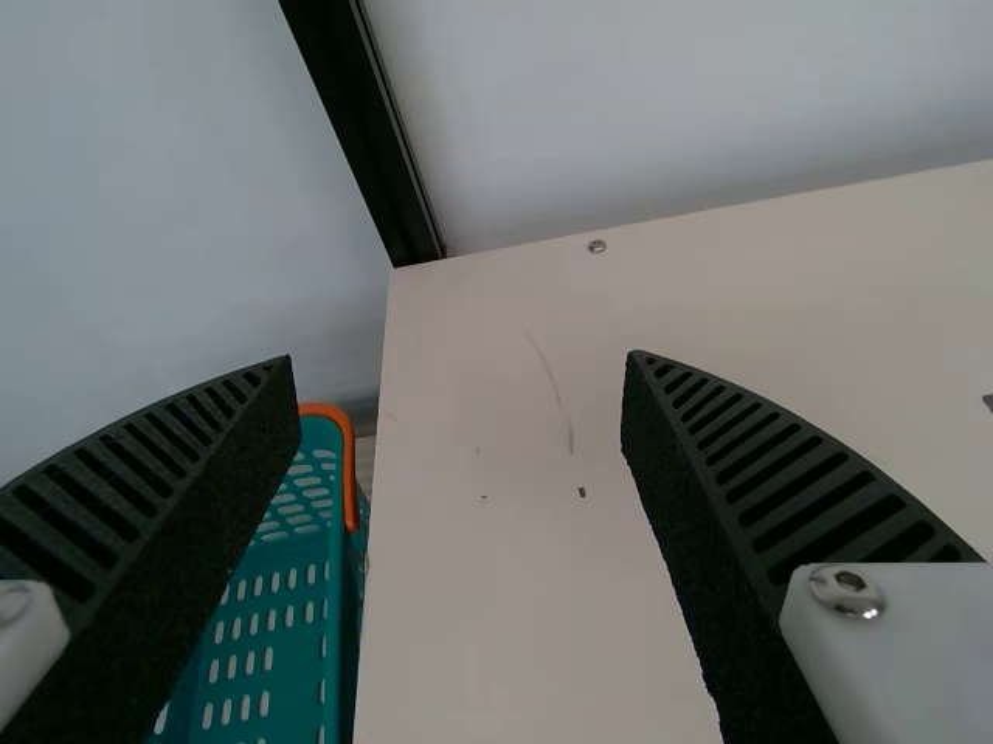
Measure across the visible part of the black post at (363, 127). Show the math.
Actual size: about 4.5 cm
Opposite edges: (339, 138), (398, 112)
Apparent size = sqrt((398 - 339)^2 + (138 - 112)^2) = 64 px
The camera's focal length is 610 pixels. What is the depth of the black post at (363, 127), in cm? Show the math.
Distance = focal length * actual size / apparent size = 610 * 4.5 / 64 = 42.9 cm
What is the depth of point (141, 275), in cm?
54.9
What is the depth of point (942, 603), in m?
0.065
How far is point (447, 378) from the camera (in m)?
0.423
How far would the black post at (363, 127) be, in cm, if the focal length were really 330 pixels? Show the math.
Distance = focal length * actual size / apparent size = 330 * 4.5 / 64 = 23.2 cm
